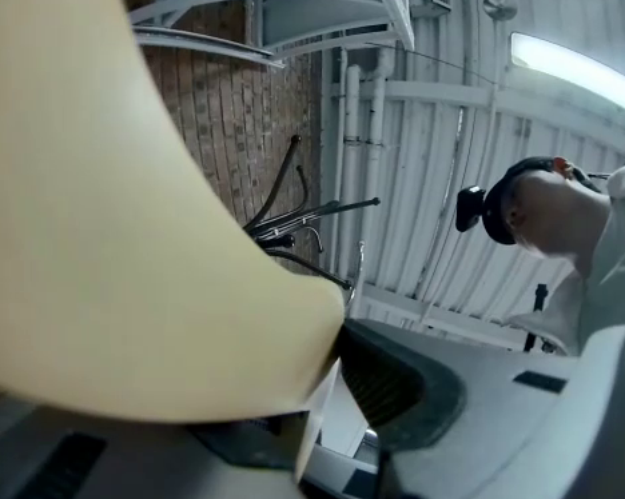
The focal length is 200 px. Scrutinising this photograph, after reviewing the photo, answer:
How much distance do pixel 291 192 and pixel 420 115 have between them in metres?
1.150

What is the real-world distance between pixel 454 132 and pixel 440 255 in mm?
1059

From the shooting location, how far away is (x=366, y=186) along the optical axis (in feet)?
4.365

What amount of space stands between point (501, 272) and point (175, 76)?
2.500m

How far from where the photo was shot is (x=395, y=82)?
3.369ft

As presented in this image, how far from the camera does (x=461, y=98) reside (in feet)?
2.893

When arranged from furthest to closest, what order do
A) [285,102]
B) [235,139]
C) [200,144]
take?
[285,102], [235,139], [200,144]

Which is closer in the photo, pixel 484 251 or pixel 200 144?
pixel 200 144

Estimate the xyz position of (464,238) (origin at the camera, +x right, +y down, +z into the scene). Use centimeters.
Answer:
(128.8, -6.4, 147.9)

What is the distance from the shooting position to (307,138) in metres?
1.231

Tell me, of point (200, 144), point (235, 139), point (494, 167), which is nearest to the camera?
point (200, 144)

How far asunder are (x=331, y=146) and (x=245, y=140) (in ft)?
2.619

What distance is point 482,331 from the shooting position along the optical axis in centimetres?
162.0

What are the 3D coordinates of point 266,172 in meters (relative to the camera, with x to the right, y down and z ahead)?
(-0.253, -0.413, 1.028)

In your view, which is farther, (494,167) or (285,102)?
(494,167)

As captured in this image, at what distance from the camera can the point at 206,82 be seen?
565 millimetres

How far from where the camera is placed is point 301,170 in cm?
62.6

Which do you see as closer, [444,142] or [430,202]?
[444,142]

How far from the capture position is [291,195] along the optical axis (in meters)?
1.288

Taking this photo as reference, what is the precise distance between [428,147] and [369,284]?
5.018 feet

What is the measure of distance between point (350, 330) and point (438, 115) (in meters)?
1.710

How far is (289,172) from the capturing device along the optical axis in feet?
3.906

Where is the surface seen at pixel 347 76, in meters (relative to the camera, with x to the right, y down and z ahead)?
(0.223, -1.084, 0.987)
